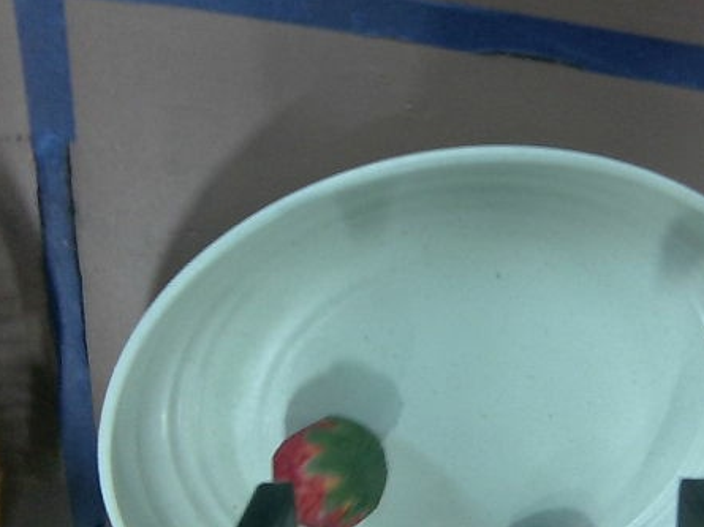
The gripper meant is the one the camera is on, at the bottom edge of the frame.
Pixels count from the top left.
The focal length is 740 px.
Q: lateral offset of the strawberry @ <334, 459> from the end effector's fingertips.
Probably 3.9cm left.

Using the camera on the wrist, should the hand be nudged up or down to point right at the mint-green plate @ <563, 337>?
That's a move up.

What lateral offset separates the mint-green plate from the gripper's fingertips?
2.3cm right.

